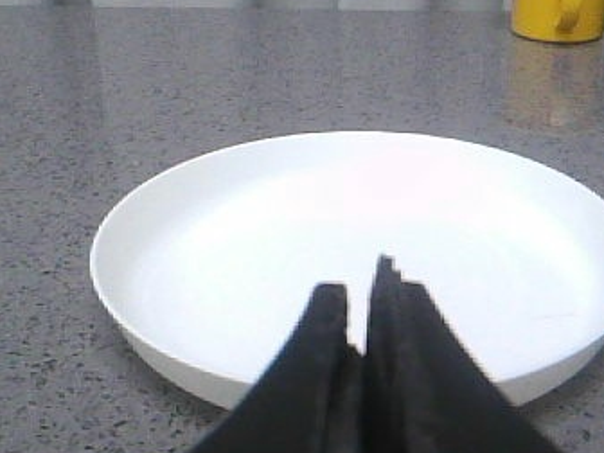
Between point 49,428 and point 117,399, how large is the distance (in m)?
0.019

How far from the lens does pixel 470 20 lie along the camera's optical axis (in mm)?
666

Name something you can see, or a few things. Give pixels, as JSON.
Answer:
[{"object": "round white plate", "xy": [364, 259]}]

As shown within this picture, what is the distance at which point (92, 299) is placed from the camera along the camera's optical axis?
311 millimetres

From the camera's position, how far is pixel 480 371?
96 millimetres

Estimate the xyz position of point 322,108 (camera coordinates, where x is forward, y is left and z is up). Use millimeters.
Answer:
(484, -11, 65)

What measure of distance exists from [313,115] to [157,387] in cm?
24.0

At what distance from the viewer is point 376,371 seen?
11.4 cm

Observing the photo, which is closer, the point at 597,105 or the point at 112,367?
the point at 112,367

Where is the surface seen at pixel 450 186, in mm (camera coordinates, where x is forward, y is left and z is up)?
(372, -63, 17)

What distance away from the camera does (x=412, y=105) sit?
488mm

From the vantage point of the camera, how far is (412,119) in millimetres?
468

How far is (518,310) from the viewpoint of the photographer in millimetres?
294

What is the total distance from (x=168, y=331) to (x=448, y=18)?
46.2cm

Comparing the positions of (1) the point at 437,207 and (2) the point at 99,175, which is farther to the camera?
(2) the point at 99,175

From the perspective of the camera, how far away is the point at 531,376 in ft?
0.767

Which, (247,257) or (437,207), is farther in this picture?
(437,207)

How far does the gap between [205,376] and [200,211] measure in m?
0.125
